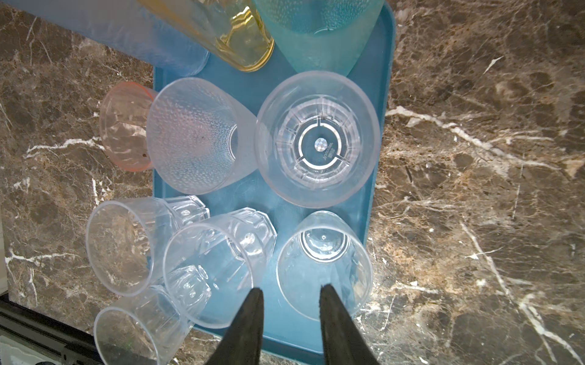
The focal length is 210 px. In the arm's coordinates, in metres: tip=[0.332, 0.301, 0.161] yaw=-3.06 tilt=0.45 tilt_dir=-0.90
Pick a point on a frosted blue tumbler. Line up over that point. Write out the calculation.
Frosted blue tumbler: at (116, 23)
Spot straight below the gripper: (321, 217)
Gap right in the image ≈ -0.143 m
Gap up in the image ≈ 0.154 m
Image right, in the arm's axes = (cos(yaw), sin(yaw)) = (cos(-3.06), sin(-3.06)) = (-0.997, -0.082)
Image up, in the arm's axes = (-sin(yaw), cos(yaw)) = (0.082, -0.997)
Move = gap right × image right + gap up × image up = -0.143 × (-0.997, -0.082) + 0.154 × (0.082, -0.997) = (0.155, -0.142) m
New position = tip + move = (0.332, 0.301) + (0.155, -0.142) = (0.487, 0.159) m
Length of the move = √(0.155² + (-0.142)²) = 0.210 m
Already lined up (within 0.02 m)? 0.210 ≥ 0.02, so no
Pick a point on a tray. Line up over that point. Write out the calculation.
Tray: at (291, 340)
Spot straight below the gripper: (321, 217)
Gap right in the image ≈ -0.038 m
Gap up in the image ≈ -0.154 m
Image right, in the arm's axes = (cos(yaw), sin(yaw)) = (cos(-3.06), sin(-3.06)) = (-0.997, -0.082)
Image up, in the arm's axes = (-sin(yaw), cos(yaw)) = (0.082, -0.997)
Move = gap right × image right + gap up × image up = -0.038 × (-0.997, -0.082) + (-0.154) × (0.082, -0.997) = (0.025, 0.157) m
New position = tip + move = (0.332, 0.301) + (0.025, 0.157) = (0.357, 0.458) m
Length of the move = √(0.025² + 0.157²) = 0.159 m
Already lined up (within 0.02 m)? 0.159 ≥ 0.02, so no
